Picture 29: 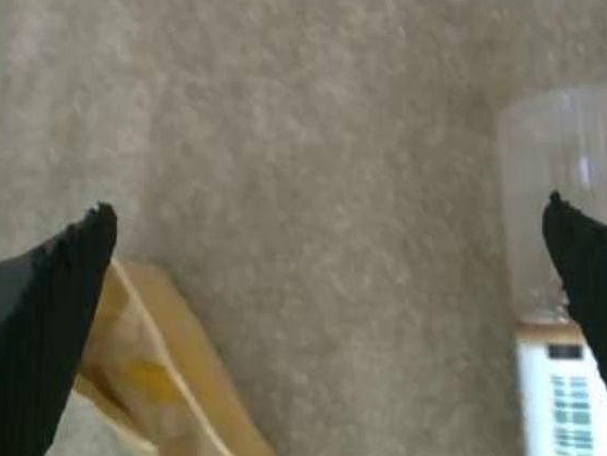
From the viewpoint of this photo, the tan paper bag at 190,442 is 30.7 cm away.
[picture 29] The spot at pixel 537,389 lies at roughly 23.5 cm from the camera.
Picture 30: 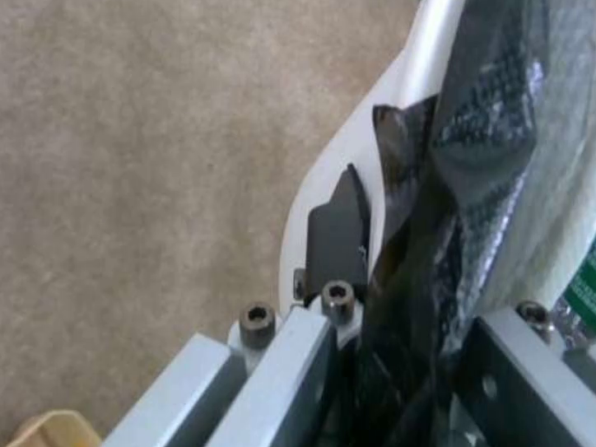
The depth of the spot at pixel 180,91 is 51.8 cm.
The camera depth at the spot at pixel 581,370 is 7.7 cm.
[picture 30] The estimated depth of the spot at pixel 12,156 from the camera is 40.5 cm.
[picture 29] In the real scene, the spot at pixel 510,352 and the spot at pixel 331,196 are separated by 12.2 cm, point to point.
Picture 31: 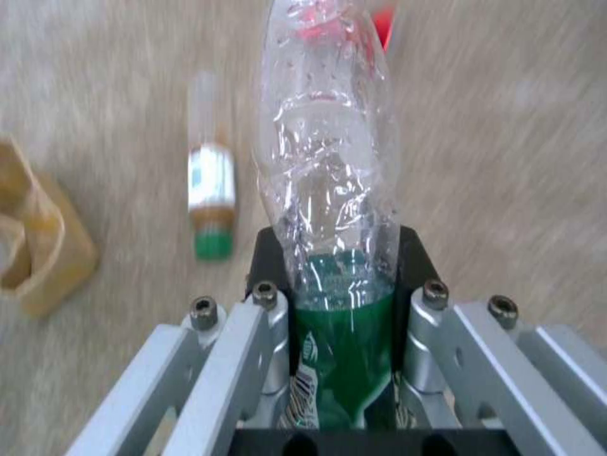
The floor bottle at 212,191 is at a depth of 33.5 cm.
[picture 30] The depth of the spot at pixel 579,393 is 6.7 cm.
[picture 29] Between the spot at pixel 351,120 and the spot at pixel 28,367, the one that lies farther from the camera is the spot at pixel 351,120.
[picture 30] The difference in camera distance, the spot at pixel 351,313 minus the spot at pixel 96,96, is -36.1 cm.
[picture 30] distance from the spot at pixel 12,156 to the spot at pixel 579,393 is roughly 47.2 cm
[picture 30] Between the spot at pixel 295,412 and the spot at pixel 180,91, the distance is 49.2 cm.
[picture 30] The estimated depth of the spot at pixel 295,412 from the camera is 7.3 cm.
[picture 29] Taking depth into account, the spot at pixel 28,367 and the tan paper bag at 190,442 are 23.5 cm apart.
